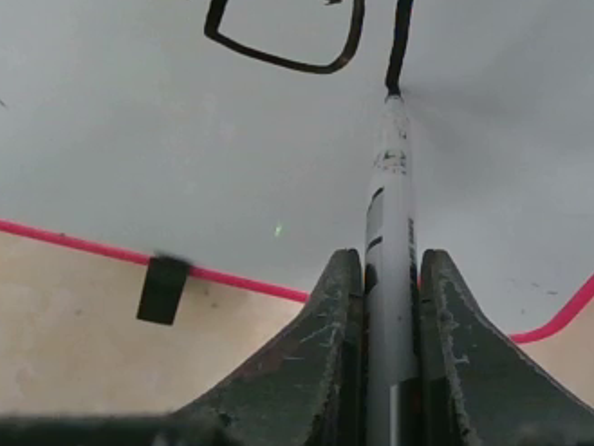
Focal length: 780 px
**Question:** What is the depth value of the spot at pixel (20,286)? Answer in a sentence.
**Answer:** In camera coordinates, the spot at pixel (20,286) has a depth of 12.4 in.

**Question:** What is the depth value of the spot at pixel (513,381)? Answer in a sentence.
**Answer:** In camera coordinates, the spot at pixel (513,381) has a depth of 3.2 in.

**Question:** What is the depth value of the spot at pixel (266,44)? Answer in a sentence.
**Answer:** In camera coordinates, the spot at pixel (266,44) has a depth of 7.3 in.

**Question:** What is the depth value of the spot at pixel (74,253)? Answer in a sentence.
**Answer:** In camera coordinates, the spot at pixel (74,253) has a depth of 12.2 in.

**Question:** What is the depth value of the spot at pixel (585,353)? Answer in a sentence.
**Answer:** In camera coordinates, the spot at pixel (585,353) has a depth of 12.4 in.

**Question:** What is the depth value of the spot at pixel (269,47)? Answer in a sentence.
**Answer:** In camera coordinates, the spot at pixel (269,47) has a depth of 7.3 in.

